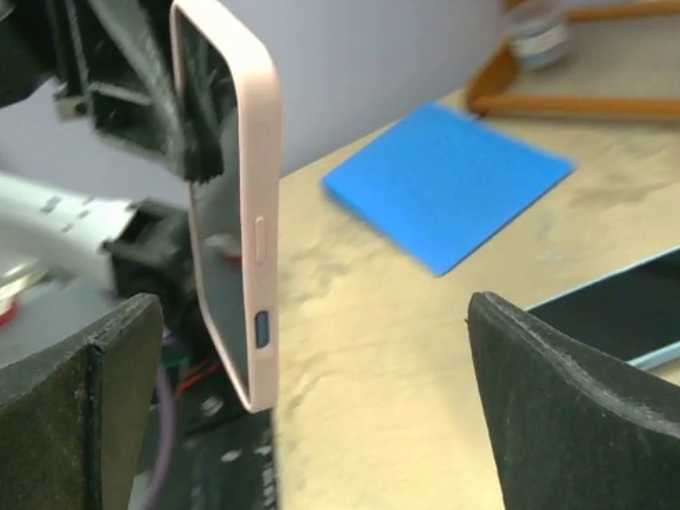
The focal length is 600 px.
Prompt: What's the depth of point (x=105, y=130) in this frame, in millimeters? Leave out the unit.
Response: 259

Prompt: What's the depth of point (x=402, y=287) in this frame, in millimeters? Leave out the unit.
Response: 524

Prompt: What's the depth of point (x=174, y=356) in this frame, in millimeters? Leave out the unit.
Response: 547

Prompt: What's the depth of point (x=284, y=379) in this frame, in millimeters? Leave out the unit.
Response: 509

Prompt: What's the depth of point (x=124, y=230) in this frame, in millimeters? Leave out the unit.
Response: 479

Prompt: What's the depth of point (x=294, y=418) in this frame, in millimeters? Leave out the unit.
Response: 473

